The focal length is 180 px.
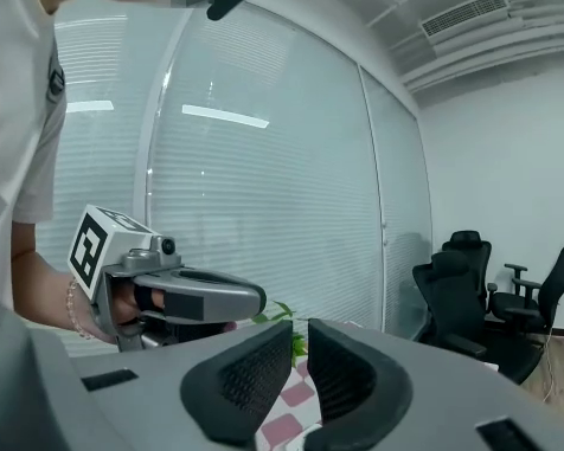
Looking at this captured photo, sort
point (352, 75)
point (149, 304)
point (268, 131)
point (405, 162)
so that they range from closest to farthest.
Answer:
point (149, 304) < point (268, 131) < point (352, 75) < point (405, 162)

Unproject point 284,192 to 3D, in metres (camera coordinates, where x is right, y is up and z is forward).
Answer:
(0.010, 0.122, 0.651)

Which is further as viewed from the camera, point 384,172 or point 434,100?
point 434,100

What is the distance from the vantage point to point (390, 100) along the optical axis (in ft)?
3.992

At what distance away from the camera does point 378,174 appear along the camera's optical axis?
974mm

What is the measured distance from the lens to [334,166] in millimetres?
791

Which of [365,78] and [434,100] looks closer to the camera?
[365,78]

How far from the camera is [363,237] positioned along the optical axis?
0.865 meters

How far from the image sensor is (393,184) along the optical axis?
3.519 ft

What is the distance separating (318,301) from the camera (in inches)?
27.32

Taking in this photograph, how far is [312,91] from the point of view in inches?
29.70

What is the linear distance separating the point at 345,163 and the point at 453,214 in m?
1.641

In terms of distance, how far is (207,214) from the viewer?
519 millimetres

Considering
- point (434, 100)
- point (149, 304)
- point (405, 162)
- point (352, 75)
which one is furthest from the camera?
point (434, 100)

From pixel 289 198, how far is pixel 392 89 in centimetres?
164.0

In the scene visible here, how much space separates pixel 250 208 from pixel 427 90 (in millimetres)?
2681

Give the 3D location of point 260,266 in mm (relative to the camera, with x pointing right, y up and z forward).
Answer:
(-74, -137, 586)

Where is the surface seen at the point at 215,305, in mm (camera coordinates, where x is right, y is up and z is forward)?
(-53, -62, 130)

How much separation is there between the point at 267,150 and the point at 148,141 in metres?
0.381

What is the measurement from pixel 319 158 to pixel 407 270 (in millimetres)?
1071

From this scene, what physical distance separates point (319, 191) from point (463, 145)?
1.993m

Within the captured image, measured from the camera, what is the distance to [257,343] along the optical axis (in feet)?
0.265

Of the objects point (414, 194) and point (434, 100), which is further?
point (434, 100)
